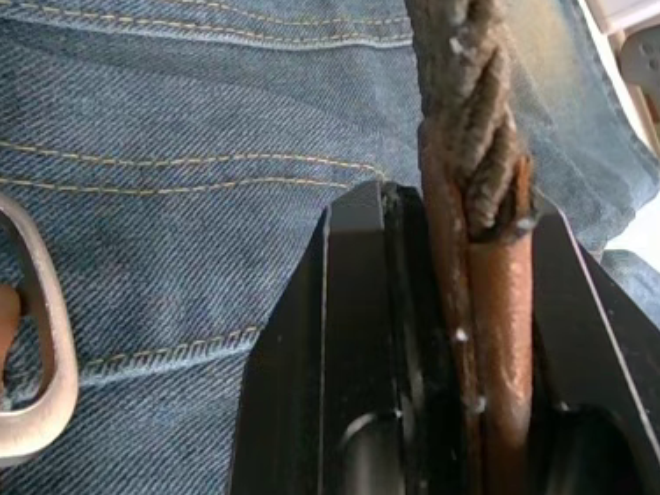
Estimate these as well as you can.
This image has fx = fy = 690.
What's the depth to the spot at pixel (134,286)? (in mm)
about 132 millimeters
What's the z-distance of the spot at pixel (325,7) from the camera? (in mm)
about 218 millimeters
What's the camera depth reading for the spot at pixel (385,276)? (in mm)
about 71 millimeters
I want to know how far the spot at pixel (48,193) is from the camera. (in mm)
about 128 millimeters
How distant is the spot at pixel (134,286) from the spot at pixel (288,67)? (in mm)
about 89 millimeters
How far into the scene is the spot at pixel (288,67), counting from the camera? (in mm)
about 195 millimeters
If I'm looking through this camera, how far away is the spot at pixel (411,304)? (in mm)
about 70 millimeters
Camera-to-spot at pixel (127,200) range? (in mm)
about 141 millimeters
